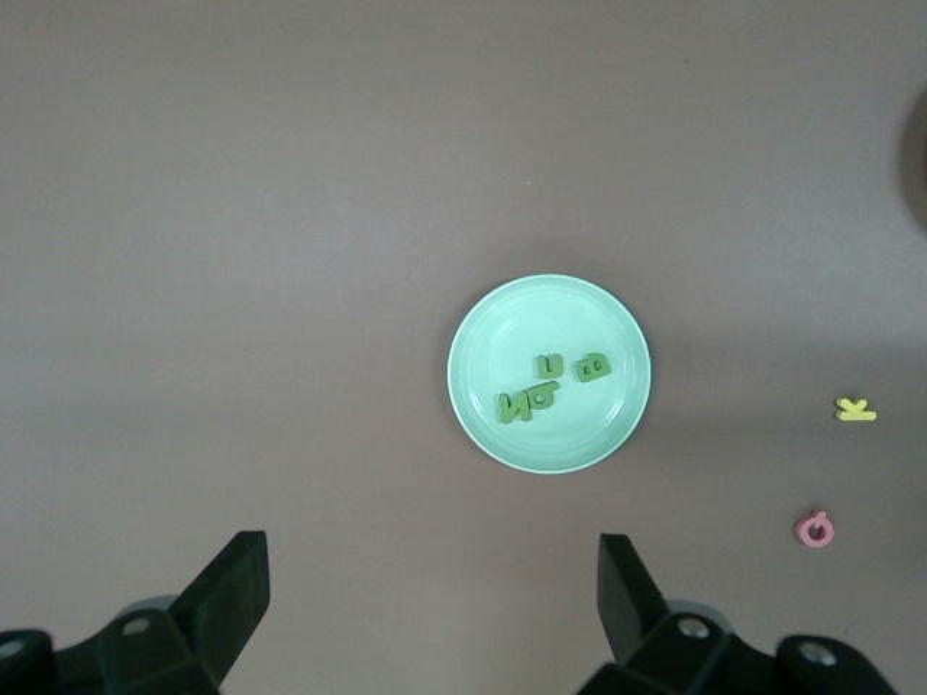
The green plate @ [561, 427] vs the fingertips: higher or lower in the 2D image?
In the 2D image, the green plate @ [561, 427] appears higher than the fingertips.

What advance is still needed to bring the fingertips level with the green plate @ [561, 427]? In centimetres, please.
Roughly 42 centimetres ahead of the tips.

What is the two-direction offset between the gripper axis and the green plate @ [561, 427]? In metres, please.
Shift 0.11 metres right and 0.05 metres down.

